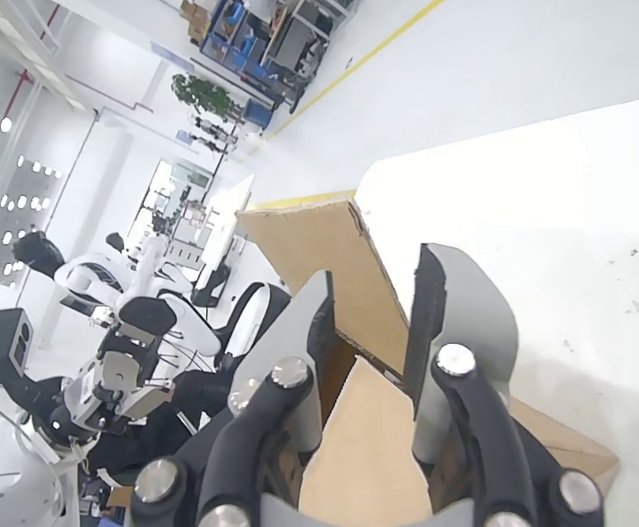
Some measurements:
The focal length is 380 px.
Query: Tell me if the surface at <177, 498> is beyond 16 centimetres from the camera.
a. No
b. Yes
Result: a
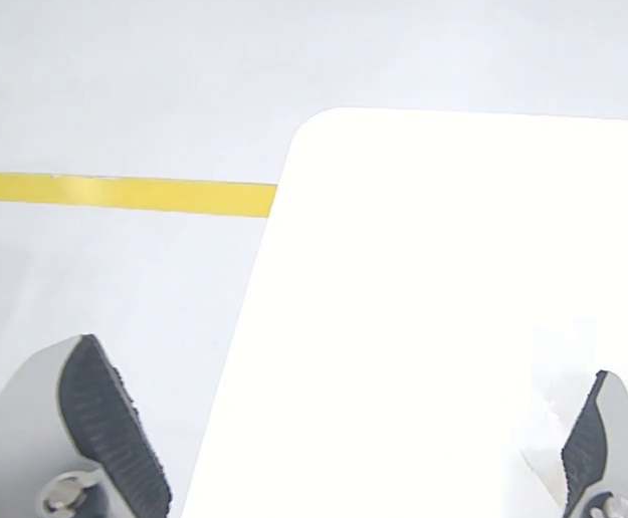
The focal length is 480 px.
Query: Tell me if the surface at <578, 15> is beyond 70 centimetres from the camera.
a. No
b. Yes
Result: b
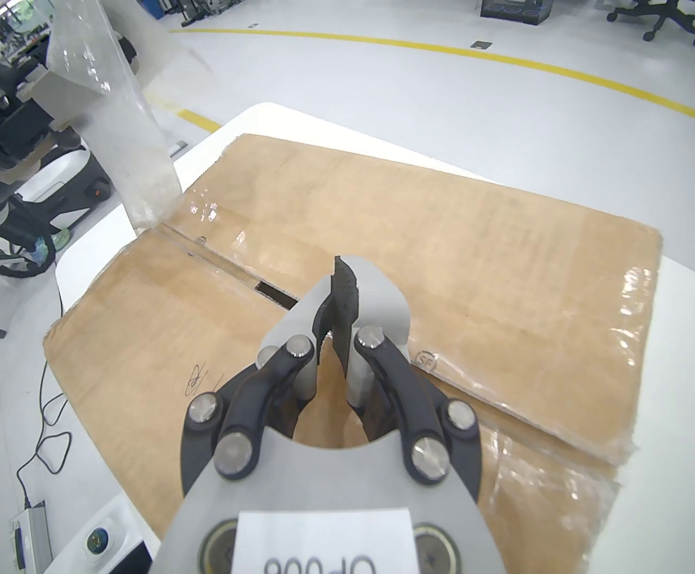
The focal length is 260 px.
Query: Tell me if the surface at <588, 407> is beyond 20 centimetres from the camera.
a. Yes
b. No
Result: b
